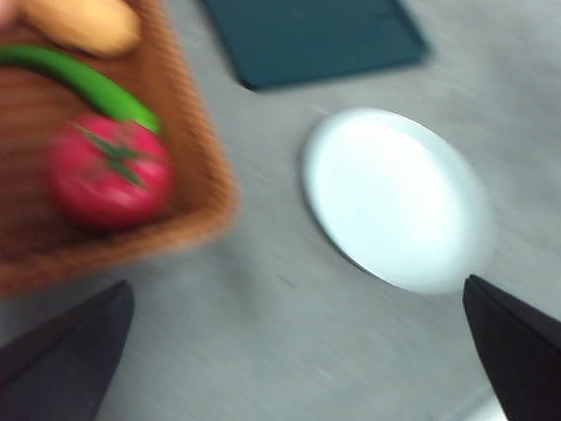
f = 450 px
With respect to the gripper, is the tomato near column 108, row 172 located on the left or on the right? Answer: left
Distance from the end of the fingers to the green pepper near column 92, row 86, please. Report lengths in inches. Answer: about 12 inches
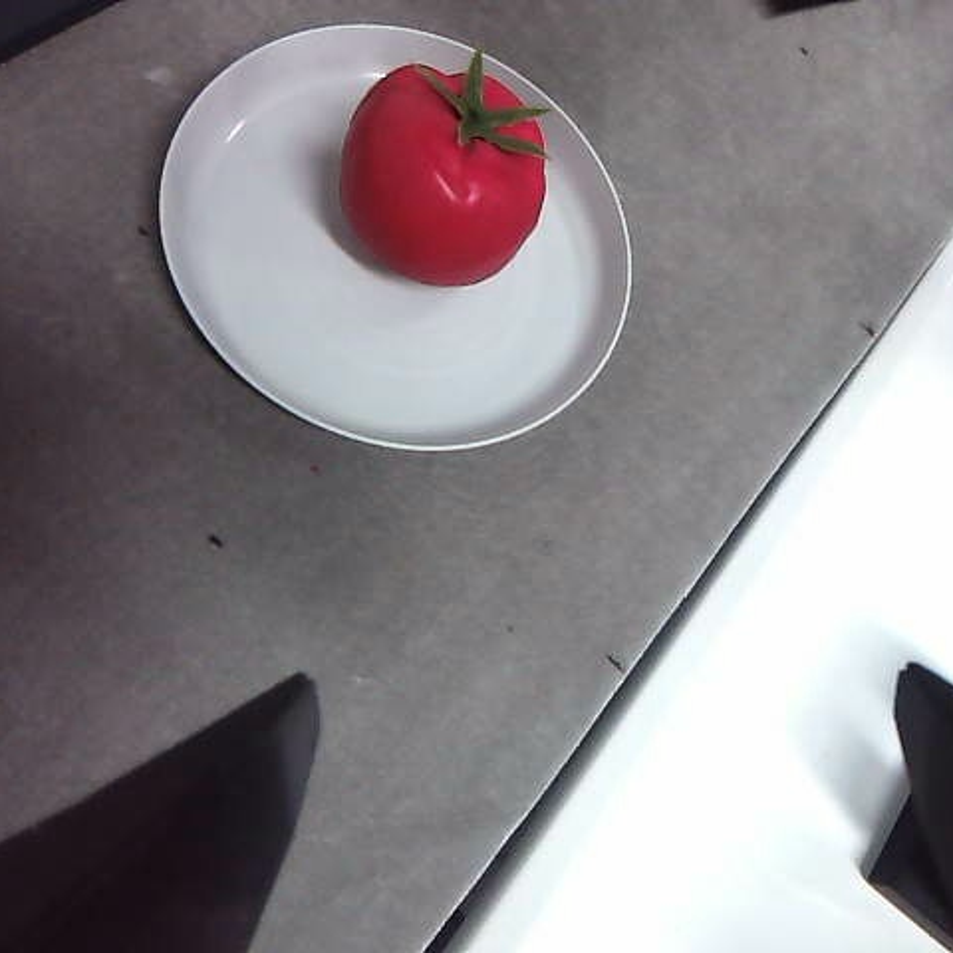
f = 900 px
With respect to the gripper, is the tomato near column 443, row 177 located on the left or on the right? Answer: left
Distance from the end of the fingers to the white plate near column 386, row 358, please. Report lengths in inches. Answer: about 11 inches
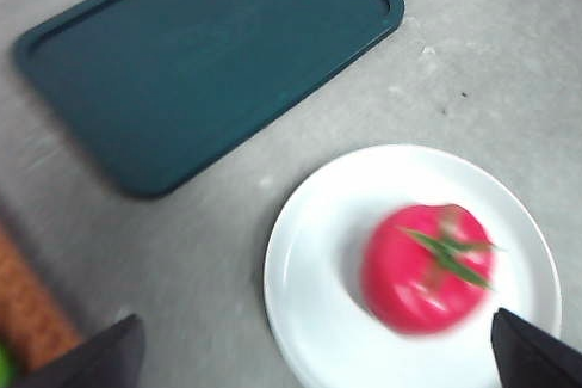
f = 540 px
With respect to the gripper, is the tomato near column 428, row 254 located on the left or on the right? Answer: right
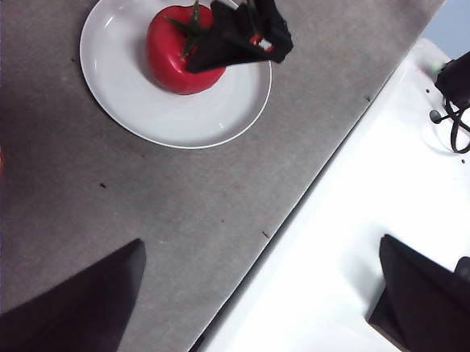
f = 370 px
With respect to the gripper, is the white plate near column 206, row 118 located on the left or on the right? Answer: left
